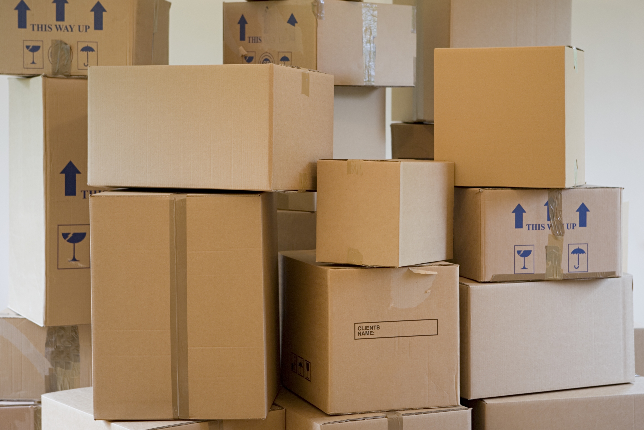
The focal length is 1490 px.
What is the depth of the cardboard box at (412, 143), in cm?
517.3
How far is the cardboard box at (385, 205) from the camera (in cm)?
415.5
